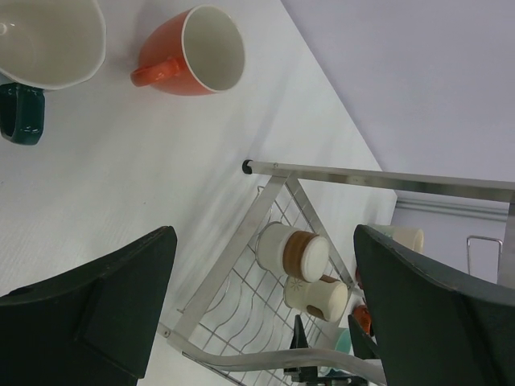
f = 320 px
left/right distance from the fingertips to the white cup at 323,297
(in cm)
Looks like 9.3 cm right.
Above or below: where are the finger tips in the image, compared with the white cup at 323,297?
The finger tips appear above the white cup at 323,297 in the image.
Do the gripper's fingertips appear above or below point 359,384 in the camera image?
In the camera image, the gripper's fingertips are above point 359,384.
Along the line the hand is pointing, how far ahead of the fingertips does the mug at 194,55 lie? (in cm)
27.6 cm or so.
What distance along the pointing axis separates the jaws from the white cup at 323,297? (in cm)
The white cup at 323,297: 10.9 cm.
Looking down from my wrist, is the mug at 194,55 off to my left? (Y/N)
Y
